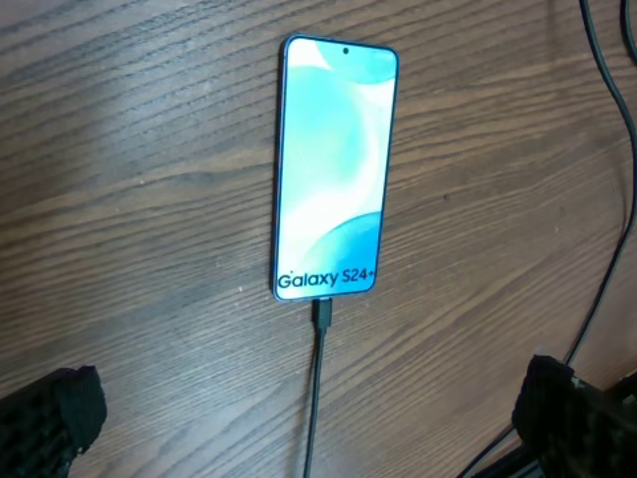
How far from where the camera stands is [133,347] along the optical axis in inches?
9.72

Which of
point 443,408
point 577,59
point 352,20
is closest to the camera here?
point 352,20

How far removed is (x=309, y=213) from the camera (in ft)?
0.88

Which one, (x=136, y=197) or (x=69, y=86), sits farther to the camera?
(x=136, y=197)

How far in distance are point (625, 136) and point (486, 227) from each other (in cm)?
16.9

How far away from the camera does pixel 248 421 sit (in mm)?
297

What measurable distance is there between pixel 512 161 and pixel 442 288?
11.3 cm

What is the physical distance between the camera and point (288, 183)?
0.841 feet

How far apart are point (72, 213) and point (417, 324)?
0.25 meters

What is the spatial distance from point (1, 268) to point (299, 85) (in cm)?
18.3

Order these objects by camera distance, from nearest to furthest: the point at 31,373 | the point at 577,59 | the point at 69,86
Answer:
the point at 69,86 → the point at 31,373 → the point at 577,59

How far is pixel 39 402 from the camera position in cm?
7.3

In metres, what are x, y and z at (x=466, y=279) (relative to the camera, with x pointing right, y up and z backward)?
(0.119, -0.033, -0.355)

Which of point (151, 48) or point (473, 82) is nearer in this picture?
point (151, 48)

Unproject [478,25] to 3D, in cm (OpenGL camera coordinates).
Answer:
(10.7, 14.4, -29.5)

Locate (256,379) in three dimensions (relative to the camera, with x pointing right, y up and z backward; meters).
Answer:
(-0.042, -0.095, -0.291)

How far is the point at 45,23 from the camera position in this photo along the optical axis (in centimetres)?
18.9

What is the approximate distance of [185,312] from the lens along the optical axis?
10.07 inches

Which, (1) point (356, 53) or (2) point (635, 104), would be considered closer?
(1) point (356, 53)

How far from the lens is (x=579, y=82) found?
353mm

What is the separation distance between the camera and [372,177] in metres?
0.28

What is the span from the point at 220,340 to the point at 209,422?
0.06 meters

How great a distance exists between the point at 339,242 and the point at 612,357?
0.39 m
